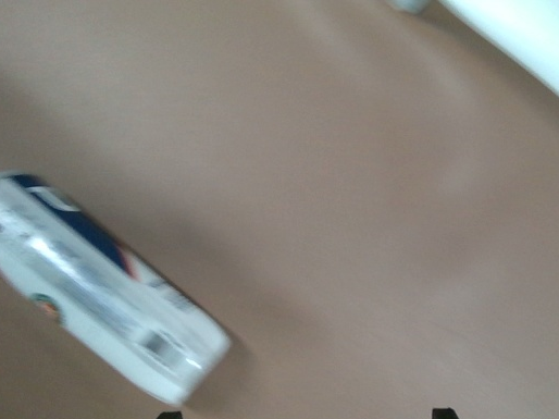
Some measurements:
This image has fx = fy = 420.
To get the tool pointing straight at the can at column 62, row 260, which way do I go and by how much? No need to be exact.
19 cm to the left, then 5 cm up.
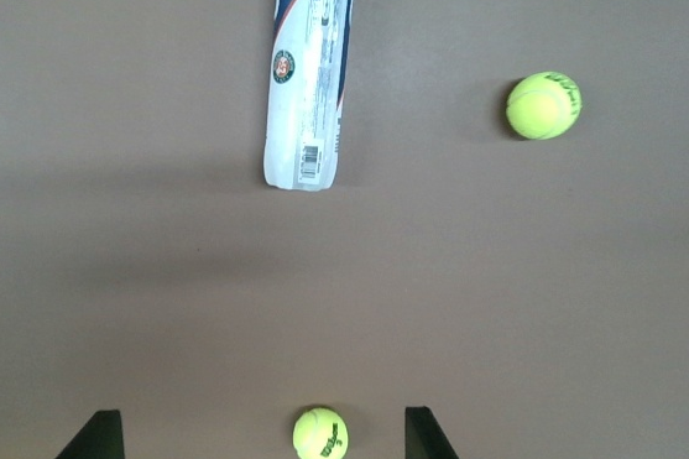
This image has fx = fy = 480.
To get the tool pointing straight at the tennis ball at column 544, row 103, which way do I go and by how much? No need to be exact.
26 cm to the right, then 16 cm up.
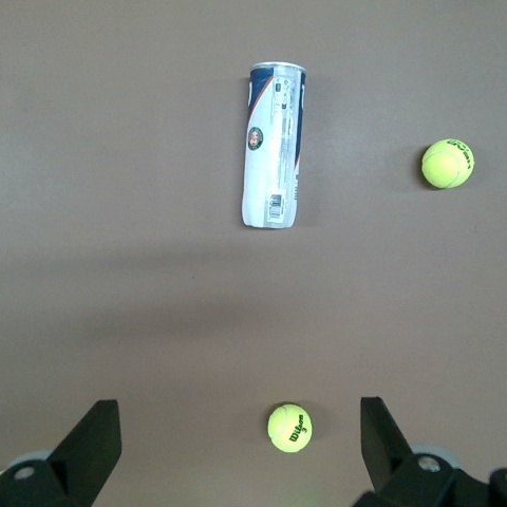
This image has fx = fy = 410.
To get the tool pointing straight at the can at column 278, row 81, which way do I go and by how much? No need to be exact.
3 cm to the right, then 23 cm up.
